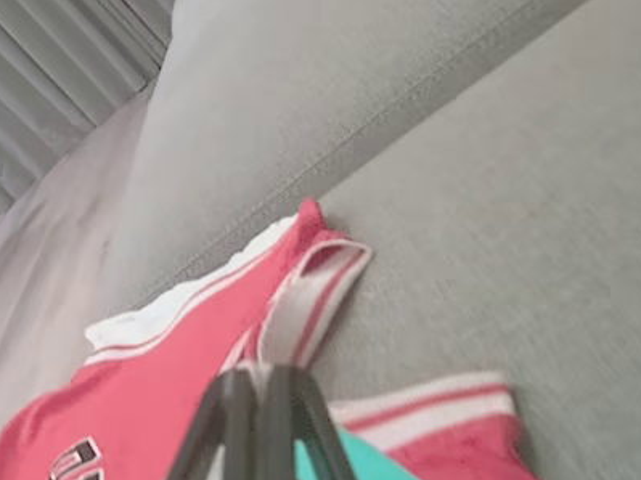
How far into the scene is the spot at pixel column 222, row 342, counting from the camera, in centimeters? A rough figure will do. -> 33 cm
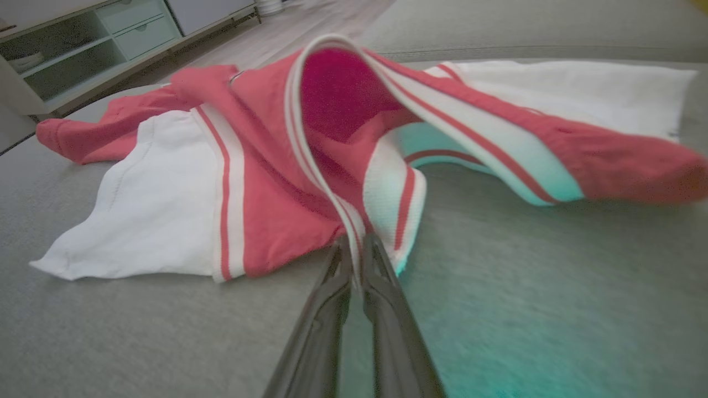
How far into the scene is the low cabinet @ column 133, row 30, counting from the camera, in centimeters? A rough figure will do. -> 158 cm
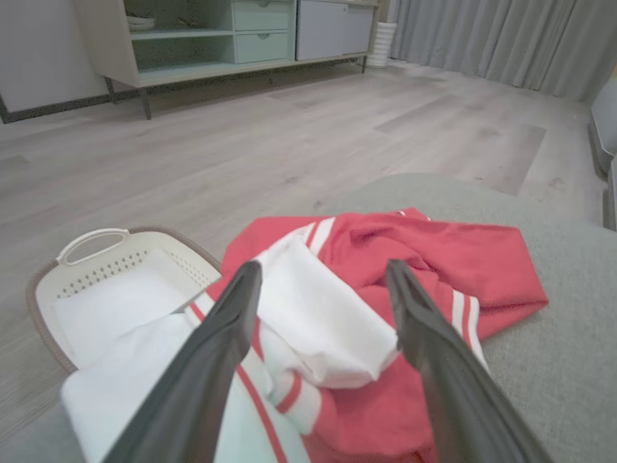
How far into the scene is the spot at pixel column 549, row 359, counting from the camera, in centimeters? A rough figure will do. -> 16 cm
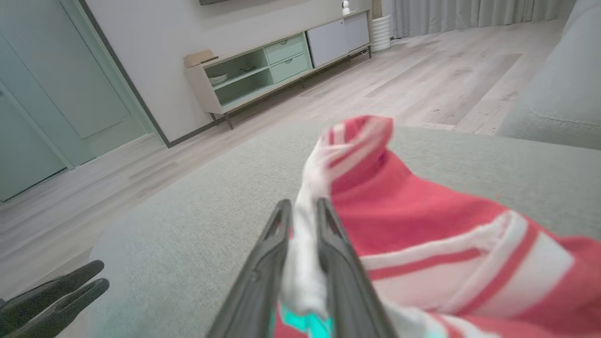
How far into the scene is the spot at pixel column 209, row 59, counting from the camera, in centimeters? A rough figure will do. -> 177 cm
